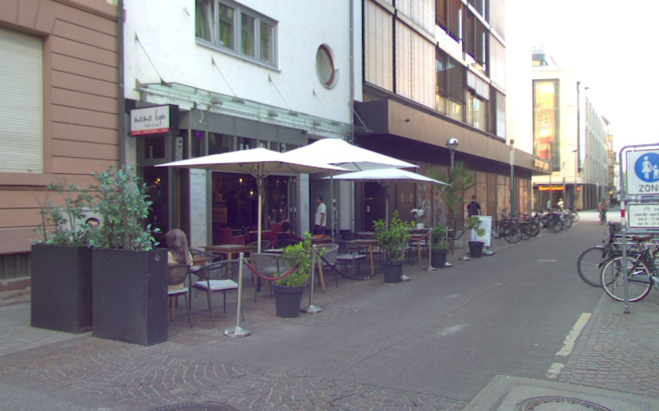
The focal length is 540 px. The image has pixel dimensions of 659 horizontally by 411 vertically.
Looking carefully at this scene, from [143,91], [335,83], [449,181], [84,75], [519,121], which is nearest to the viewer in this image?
[84,75]

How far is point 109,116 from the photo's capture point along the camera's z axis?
9575mm

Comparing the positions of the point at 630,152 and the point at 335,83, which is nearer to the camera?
the point at 630,152

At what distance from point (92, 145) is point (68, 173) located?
0.65 meters

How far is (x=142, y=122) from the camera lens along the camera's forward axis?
381 inches

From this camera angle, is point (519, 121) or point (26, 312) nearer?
point (26, 312)

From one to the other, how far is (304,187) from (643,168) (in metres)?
9.40

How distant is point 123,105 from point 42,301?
3.48m

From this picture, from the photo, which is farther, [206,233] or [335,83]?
[335,83]

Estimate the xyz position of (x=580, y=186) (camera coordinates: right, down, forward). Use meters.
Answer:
(32.99, -2.49, 69.47)

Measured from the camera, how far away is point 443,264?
1272 cm

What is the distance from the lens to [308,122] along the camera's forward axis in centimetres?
1504

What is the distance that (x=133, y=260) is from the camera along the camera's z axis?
232 inches

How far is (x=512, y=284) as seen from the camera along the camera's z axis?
9.98 metres

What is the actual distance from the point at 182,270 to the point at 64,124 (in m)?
4.02

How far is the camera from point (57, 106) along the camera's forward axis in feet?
28.8

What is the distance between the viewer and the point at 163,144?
11.3 m

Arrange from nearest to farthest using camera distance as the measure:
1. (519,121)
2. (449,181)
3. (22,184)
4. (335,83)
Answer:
(22,184) < (335,83) < (449,181) < (519,121)

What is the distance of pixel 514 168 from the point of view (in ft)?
85.8

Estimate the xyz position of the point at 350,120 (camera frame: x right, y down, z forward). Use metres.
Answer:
(0.68, -2.63, 17.08)

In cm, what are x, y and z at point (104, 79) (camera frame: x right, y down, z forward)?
(-389, -214, 949)

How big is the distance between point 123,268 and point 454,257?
11323 mm

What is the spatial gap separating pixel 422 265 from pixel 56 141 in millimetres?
8183
